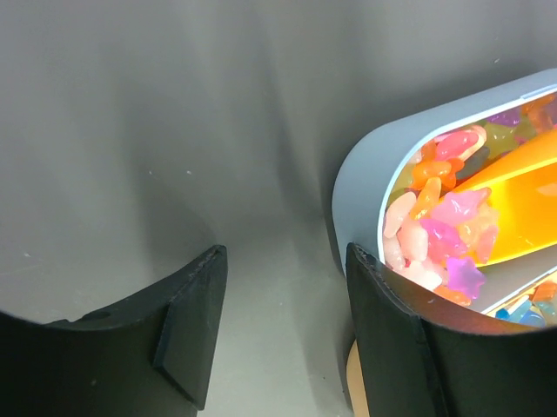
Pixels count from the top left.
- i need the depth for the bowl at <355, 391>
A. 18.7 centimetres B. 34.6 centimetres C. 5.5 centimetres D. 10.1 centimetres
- A
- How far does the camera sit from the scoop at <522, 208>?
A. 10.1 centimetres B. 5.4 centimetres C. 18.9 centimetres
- C
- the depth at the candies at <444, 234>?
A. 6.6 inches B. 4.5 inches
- A
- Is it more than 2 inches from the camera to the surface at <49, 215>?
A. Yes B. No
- A
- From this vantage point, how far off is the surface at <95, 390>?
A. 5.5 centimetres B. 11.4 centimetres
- A
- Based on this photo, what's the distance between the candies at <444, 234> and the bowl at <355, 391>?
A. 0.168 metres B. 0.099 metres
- B
